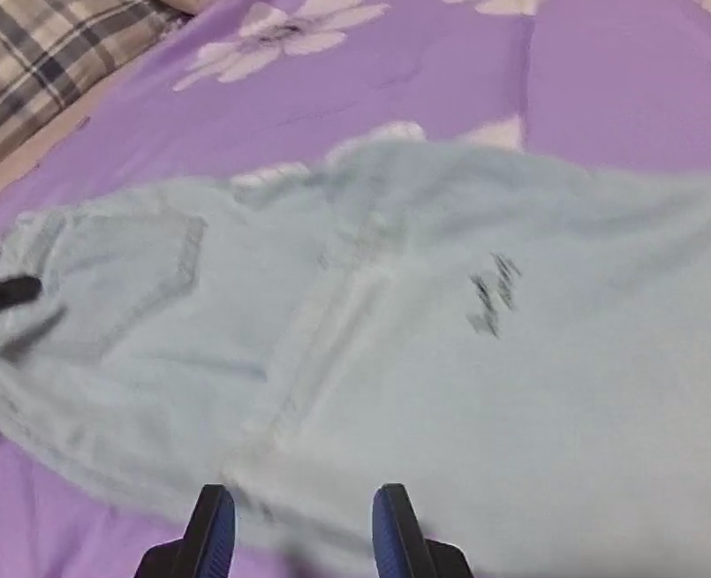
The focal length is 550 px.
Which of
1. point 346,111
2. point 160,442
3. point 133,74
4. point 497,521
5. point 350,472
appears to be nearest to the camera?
point 497,521

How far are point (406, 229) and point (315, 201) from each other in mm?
54

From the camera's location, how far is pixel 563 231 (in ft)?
0.653

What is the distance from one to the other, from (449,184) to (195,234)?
12.4 cm

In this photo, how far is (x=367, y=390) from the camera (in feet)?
0.610

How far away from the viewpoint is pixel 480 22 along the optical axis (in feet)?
1.470

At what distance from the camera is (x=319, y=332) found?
0.205 meters

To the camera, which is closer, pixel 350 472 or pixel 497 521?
pixel 497 521

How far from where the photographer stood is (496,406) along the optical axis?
0.547 feet

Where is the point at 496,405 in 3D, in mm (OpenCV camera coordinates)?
(46, 36, 167)

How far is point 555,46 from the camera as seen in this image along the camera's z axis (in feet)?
1.207

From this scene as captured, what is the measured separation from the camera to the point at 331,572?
141mm

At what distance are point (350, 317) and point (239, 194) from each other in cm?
10.9

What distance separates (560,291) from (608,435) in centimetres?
5.6

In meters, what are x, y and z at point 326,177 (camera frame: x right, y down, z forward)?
(-0.014, -0.056, 0.266)

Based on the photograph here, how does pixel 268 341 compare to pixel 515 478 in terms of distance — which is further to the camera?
pixel 268 341

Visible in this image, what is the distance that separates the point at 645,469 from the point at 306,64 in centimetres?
44.8

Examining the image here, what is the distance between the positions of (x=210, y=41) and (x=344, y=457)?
61.7 centimetres

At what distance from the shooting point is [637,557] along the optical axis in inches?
4.63

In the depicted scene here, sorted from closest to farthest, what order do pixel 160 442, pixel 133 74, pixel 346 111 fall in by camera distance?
pixel 160 442, pixel 346 111, pixel 133 74

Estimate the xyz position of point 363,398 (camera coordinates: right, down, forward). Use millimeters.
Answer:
(3, 37, 183)

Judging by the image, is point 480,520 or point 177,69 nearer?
point 480,520

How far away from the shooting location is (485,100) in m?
0.329
